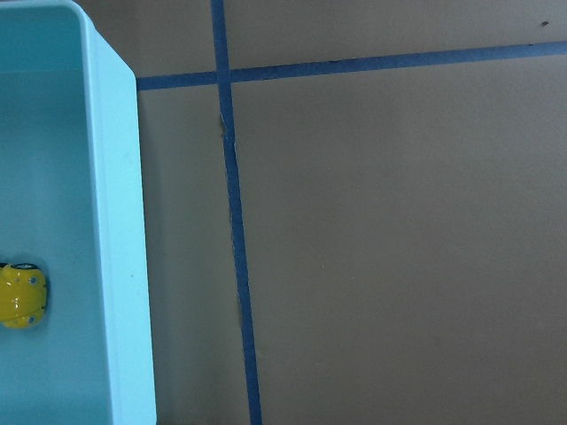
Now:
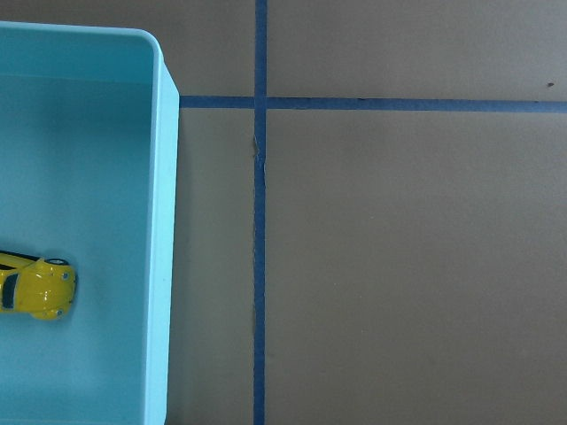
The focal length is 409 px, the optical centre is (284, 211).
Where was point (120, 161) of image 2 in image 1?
[81, 154]
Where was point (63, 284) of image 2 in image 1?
[31, 289]
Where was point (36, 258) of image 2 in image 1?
[4, 265]
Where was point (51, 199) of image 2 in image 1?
[14, 202]
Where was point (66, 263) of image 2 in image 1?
[34, 267]
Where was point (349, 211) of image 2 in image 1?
[331, 185]
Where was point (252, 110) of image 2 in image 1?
[216, 85]
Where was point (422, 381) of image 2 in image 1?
[428, 363]
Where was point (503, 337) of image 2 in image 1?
[515, 309]
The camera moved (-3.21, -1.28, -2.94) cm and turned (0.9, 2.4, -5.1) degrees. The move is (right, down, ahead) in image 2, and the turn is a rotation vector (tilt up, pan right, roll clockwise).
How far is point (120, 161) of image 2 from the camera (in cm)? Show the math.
Match in image 1: (81, 154)
Lens distortion: small
Corrected for the turn = (81, 154) rotated by (-0.9, -2.4, 5.1) degrees = (65, 140)
Parallax in x = 65 - 120 = -55 px
Pixels from centre = 65 - 284 = -219 px
Depth = (focal length × move right - pixels from centre × move ahead) / parallax = (409 × (-3.21) - (-219) × (-2.94)) / (-55) = (-1312.89 - 643.86) / (-55) = -1956.75 / (-55) = 35.6 cm
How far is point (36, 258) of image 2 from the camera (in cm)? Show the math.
Match in image 1: (4, 265)
Lens distortion: small
Corrected for the turn = (4, 265) rotated by (-0.9, -2.4, 5.1) degrees = (-27, 247)
Parallax in x = -27 - 36 = -63 px
Pixels from centre = -27 - 284 = -311 px
Depth = (focal length × move right - pixels from centre × move ahead) / parallax = (409 × (-3.21) - (-311) × (-2.94)) / (-63) = (-1312.89 - 914.34) / (-63) = -2227.23 / (-63) = 35.4 cm
